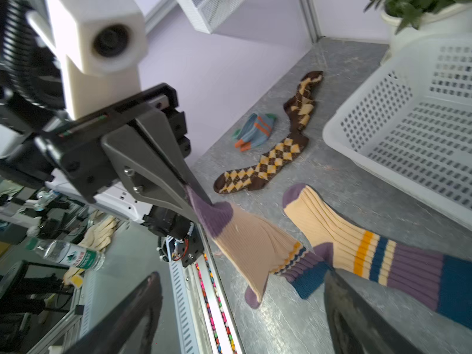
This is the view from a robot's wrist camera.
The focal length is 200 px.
Q1. How long would a straight line from the brown sock seen at x=262, y=168 to the bunched blue sock seen at x=255, y=130 be? Report lengths in inches.
A1. Measured point to point, the brown sock seen at x=262, y=168 and the bunched blue sock seen at x=255, y=130 are 4.4 inches apart.

Q2. Checking: how far is the bunched blue sock seen at x=255, y=130 from my camera right now? Report lengths in inches.
A2. The distance from the camera to the bunched blue sock seen at x=255, y=130 is 22.7 inches.

Q3. The bunched blue sock seen at x=255, y=130 width? Report lengths in inches.
A3. The real-world width of the bunched blue sock seen at x=255, y=130 is close to 3.2 inches.

Q4. Could you tell me how long the bunched blue sock seen at x=255, y=130 is in the real world? Report lengths in inches.
A4. The overall length of the bunched blue sock seen at x=255, y=130 works out to 5.7 inches.

